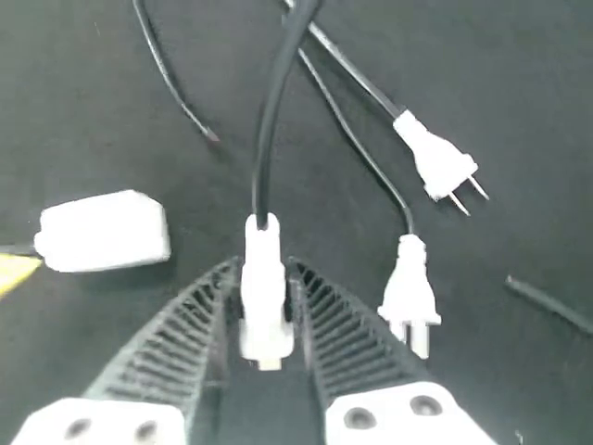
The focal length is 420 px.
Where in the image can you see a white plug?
[264,311]

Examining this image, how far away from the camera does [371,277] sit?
0.201 meters

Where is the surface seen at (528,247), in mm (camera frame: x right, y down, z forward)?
(113, 15, 201)

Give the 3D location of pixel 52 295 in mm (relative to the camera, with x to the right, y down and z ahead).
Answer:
(-115, 38, 204)

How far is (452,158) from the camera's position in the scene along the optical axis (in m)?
0.198

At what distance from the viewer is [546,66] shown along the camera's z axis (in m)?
0.217

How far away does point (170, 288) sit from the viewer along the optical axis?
203 millimetres

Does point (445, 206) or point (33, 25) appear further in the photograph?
point (33, 25)

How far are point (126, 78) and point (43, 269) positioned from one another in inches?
4.16

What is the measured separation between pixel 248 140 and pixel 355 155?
2.15 inches

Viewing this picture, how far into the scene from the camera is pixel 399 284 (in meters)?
0.190

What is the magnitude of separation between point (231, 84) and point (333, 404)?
0.180m

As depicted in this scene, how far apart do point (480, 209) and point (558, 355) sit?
7.4cm

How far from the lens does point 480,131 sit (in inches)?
8.34

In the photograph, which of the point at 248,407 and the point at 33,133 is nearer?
the point at 248,407

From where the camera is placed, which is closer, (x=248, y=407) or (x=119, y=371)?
(x=119, y=371)

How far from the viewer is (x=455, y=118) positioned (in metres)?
0.213

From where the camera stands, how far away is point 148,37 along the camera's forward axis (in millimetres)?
224
